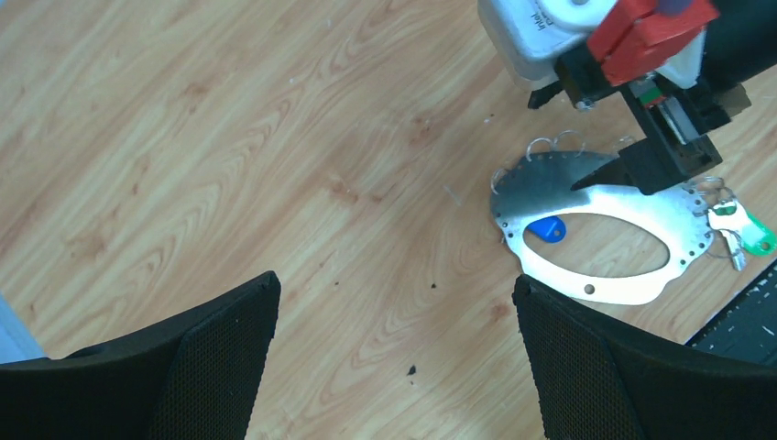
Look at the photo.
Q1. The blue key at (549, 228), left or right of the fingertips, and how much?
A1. Right 4.9 in.

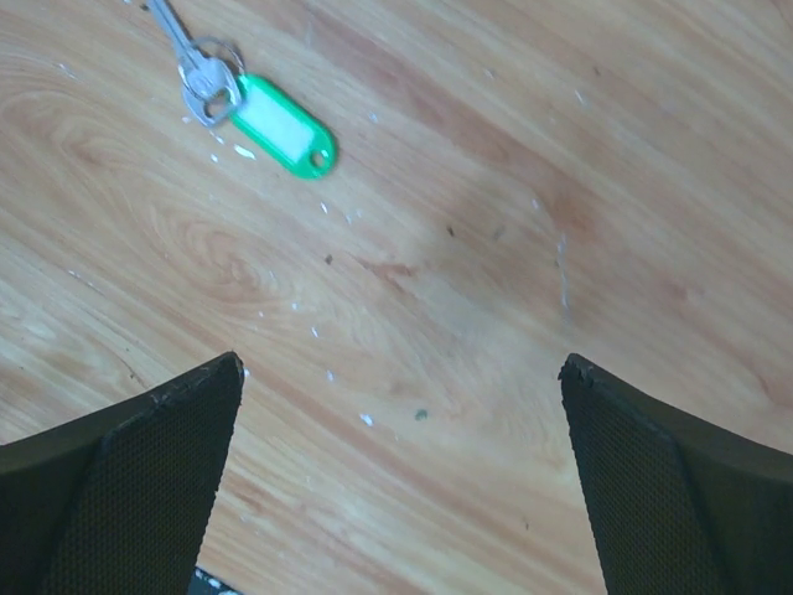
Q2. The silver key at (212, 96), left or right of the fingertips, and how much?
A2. Left 2.9 in.

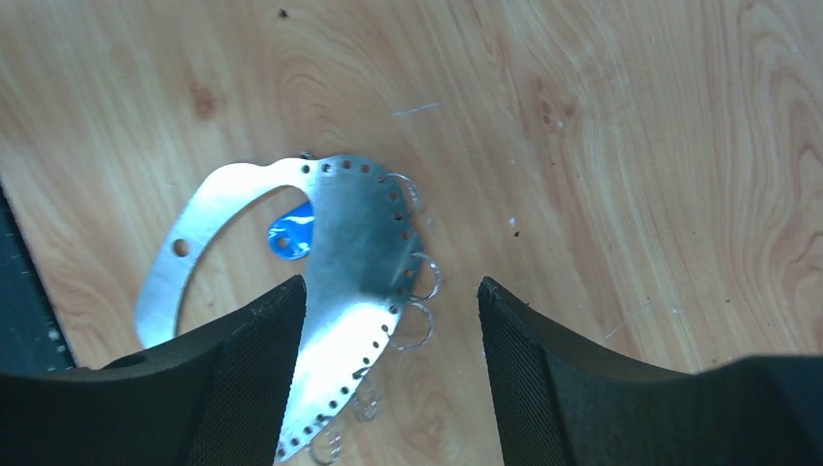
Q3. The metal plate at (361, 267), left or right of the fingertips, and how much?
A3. Left 0.7 in.

